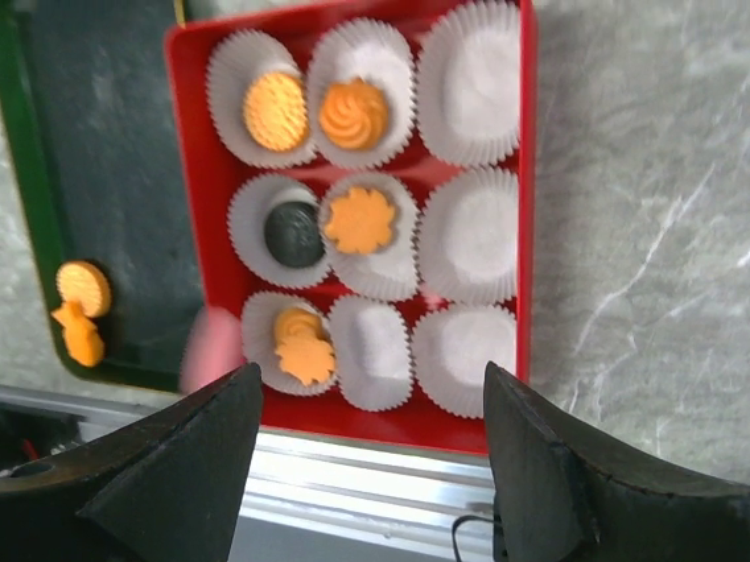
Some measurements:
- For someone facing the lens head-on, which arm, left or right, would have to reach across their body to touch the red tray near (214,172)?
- left
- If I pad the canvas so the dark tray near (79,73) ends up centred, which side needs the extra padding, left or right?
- left
